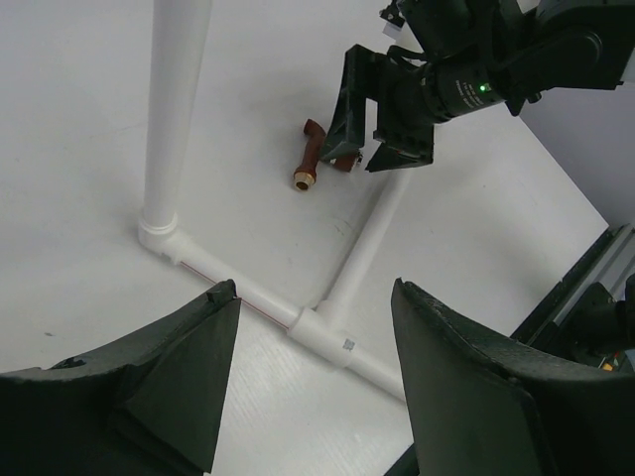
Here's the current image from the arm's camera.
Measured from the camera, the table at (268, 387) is 0.366 metres away.
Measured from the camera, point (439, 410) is 0.093 metres away.
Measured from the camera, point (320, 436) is 0.366 metres away.
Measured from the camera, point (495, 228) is 0.576 metres away.
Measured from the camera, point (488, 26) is 0.293 metres away.
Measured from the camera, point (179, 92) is 0.224 metres away.
